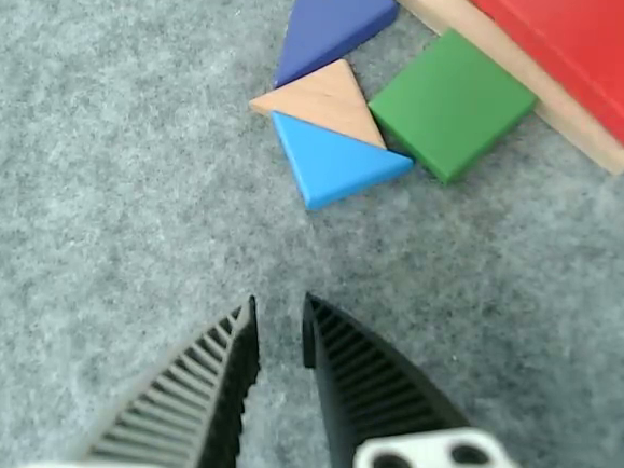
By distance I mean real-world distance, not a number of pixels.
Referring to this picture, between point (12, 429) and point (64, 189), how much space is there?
0.262 feet

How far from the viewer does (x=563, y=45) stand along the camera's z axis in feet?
0.468

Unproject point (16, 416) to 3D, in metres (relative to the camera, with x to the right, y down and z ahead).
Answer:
(-0.095, 0.059, 0.155)

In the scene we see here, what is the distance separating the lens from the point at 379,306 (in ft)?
0.485

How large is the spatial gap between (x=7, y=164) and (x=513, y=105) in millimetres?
170

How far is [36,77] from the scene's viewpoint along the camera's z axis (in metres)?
0.180

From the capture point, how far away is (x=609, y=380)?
138 millimetres

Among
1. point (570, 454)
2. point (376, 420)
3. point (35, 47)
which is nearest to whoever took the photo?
point (376, 420)

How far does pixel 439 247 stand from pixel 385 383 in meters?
0.064

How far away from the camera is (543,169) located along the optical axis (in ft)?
0.487

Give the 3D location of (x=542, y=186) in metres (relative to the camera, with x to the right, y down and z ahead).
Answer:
(0.068, -0.014, 0.148)

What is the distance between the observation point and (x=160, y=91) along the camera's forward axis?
0.171m

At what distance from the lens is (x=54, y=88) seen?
0.177m

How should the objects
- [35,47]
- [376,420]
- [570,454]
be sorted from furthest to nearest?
[35,47] → [570,454] → [376,420]

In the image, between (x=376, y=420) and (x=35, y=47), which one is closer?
(x=376, y=420)

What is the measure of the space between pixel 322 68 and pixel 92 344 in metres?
0.116

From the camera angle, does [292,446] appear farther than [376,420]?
Yes

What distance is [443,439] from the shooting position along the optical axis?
2.98 inches

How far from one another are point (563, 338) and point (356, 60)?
10.5cm

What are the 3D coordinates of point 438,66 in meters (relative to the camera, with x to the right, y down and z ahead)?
(0.038, -0.050, 0.149)

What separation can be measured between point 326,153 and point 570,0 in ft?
0.271

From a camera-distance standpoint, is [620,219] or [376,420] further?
[620,219]

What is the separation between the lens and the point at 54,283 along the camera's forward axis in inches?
6.34
